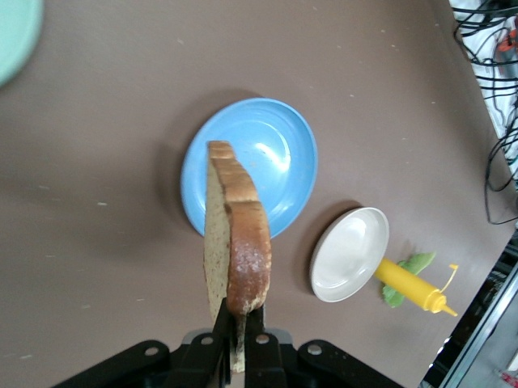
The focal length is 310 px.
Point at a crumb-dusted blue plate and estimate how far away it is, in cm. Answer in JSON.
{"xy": [270, 137], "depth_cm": 41.3}
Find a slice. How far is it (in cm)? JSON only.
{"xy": [238, 248], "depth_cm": 12.8}
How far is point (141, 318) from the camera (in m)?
0.41
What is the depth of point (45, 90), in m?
0.27
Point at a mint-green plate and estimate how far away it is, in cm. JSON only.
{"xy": [20, 15], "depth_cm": 24.2}
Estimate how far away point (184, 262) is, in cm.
42.0
